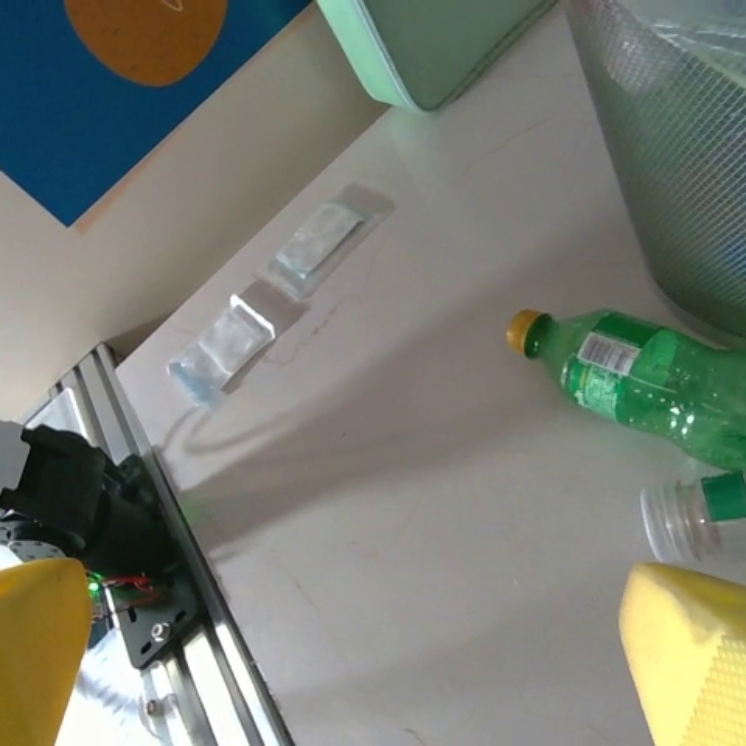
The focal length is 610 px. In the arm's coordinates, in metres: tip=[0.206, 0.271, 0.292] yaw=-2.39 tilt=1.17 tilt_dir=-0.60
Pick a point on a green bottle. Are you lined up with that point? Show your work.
Green bottle: pixel (634, 372)
Going straight down, the gripper lands: below the picture
Error right in the picture ≈ 0.058 m
Error up in the picture ≈ 0.170 m
Picture right, in the arm's axes = (cos(yaw), sin(yaw)) = (cos(-2.39), sin(-2.39)) = (-0.731, -0.683)
Picture up, in the arm's axes = (-sin(yaw), cos(yaw)) = (0.683, -0.731)
Move = error right × picture right + error up × picture up = 0.058 × (-0.731, -0.683) + 0.170 × (0.683, -0.731) = (0.074, -0.164) m
New position = tip + move = (0.206, 0.271) + (0.074, -0.164) = (0.280, 0.107) m
Length of the move = √(0.074² + (-0.164)²) = 0.180 m
Lined up (within 0.02 m)? 0.180 ≥ 0.02, so no
